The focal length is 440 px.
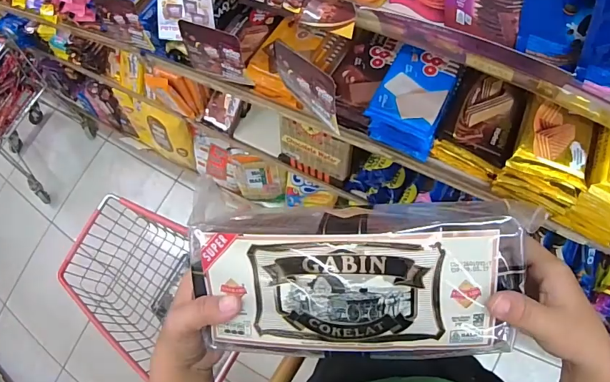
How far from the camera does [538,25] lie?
33.6cm

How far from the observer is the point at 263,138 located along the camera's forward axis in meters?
0.945

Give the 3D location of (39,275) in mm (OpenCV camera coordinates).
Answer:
(-931, 305, 1323)

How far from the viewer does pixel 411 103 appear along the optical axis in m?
0.527

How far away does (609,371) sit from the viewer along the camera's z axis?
23.6 centimetres

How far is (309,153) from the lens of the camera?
83.0cm

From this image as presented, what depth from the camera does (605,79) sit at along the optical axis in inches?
13.04

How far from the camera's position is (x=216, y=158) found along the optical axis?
3.737 ft

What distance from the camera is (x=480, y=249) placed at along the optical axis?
244mm

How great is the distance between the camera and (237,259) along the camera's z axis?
0.906 ft
